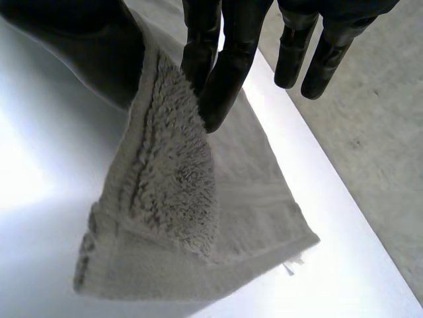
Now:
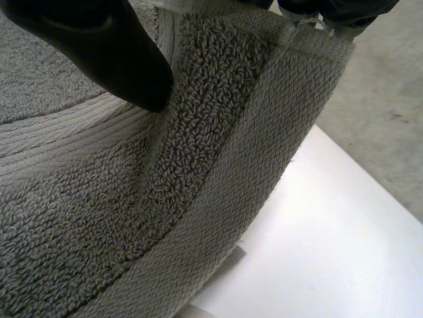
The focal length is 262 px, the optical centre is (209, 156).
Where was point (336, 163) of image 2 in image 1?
[364, 244]
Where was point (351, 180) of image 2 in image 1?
[373, 263]
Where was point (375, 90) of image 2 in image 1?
[416, 190]
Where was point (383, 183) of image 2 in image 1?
[403, 271]
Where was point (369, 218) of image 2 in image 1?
[382, 304]
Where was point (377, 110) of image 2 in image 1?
[414, 208]
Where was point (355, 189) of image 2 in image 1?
[375, 273]
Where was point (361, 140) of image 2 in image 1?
[392, 227]
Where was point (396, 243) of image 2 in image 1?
out of view
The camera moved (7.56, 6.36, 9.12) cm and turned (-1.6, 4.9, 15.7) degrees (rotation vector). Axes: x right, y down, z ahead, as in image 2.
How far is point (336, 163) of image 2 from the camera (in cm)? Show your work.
In image 1: (364, 244)
Lens distortion: small
Without the rotation = (364, 244) rotated by (1.6, -4.9, -15.7) degrees = (350, 192)
Disparity in y = 192 - 163 = 29 px
Pixels from centre = 192 - 156 = 36 px
Depth = (focal length * move down - pixels from centre * move ahead) / disparity = (262 * 6.36 - 36 * 9.12) / 29 = (1666.32 - 328.32) / 29 = 1338 / 29 = 46.1 cm
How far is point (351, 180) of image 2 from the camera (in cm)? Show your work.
In image 1: (373, 263)
Lens distortion: small
Without the rotation = (373, 263) rotated by (1.6, -4.9, -15.7) degrees = (362, 207)
Disparity in y = 207 - 180 = 27 px
Pixels from centre = 207 - 156 = 51 px
Depth = (focal length * move down - pixels from centre * move ahead) / disparity = (262 * 6.36 - 51 * 9.12) / 27 = (1666.32 - 465.12) / 27 = 1201.2 / 27 = 44.5 cm
